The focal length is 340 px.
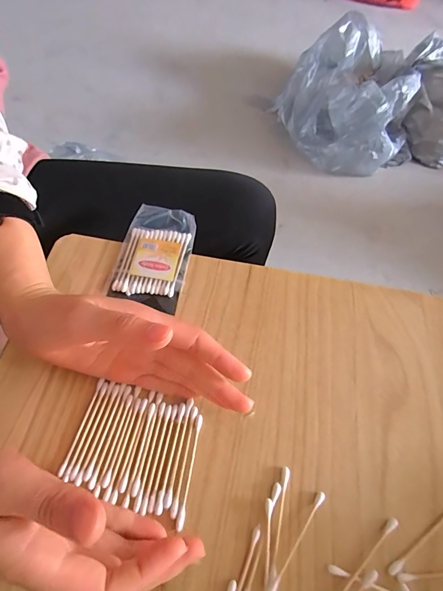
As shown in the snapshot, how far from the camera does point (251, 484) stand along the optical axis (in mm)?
237

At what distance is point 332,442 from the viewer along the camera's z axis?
25.8cm

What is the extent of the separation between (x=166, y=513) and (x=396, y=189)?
1299mm

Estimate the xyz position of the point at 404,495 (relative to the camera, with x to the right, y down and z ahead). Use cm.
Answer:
(12.7, 14.0, 24.3)

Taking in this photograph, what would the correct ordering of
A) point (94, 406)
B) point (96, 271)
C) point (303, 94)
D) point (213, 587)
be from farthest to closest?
point (303, 94) > point (96, 271) > point (94, 406) > point (213, 587)

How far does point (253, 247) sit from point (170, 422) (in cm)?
28.1

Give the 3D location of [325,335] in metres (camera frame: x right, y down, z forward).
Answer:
(0.090, 0.035, 0.302)

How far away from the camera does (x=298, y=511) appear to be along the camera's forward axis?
0.232 meters

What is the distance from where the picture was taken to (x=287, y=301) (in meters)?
0.317

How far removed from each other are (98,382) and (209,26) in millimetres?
1950

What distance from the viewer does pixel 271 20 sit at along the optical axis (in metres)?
1.684

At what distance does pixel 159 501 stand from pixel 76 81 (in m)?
1.498

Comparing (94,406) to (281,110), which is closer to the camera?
(94,406)

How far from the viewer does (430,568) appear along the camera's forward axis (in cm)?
22.3

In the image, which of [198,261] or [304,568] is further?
[198,261]

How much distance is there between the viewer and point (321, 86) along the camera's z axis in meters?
1.193

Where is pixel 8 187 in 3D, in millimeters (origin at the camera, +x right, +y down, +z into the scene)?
(-154, -78, 244)

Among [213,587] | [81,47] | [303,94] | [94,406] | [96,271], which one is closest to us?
[213,587]

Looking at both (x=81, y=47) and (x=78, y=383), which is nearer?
(x=78, y=383)

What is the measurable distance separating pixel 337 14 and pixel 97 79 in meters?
1.262

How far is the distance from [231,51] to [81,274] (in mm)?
1738

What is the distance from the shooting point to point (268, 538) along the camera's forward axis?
220mm

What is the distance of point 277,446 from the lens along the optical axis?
9.89 inches
